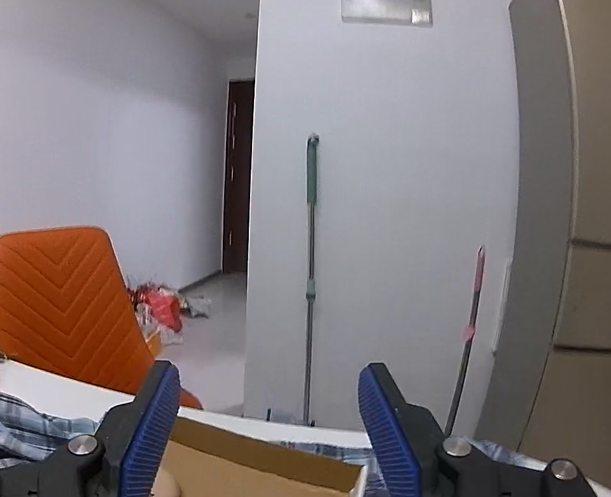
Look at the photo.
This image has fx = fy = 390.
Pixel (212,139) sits 389.3 cm from the camera.
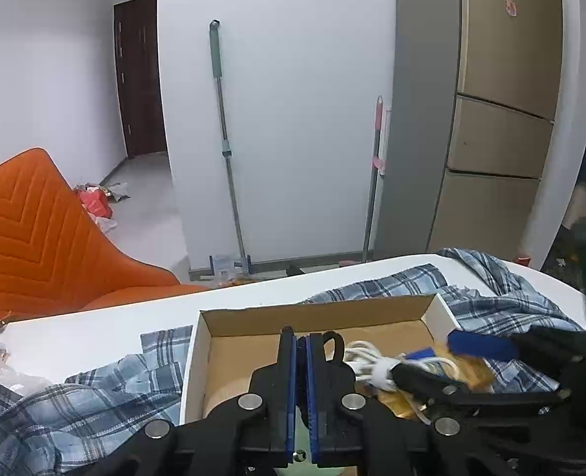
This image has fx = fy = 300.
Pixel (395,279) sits 37.4 cm from the camera.
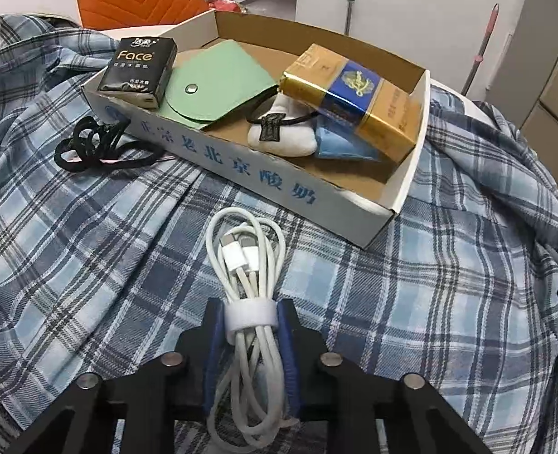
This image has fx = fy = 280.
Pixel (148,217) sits 14.7 cm from the camera.
